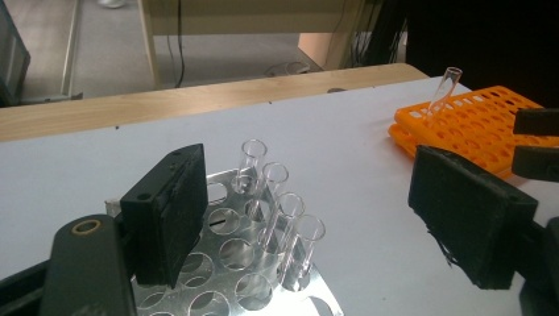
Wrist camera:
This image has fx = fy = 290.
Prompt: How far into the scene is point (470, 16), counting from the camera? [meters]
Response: 1.077 m.

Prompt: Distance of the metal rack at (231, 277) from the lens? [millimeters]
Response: 150 mm.

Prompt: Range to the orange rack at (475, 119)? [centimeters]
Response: 36.3 cm.

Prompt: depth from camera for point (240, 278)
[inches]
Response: 5.9 in.

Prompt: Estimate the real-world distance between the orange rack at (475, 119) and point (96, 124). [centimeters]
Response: 48.1 cm.

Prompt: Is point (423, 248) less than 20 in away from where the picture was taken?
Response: Yes.

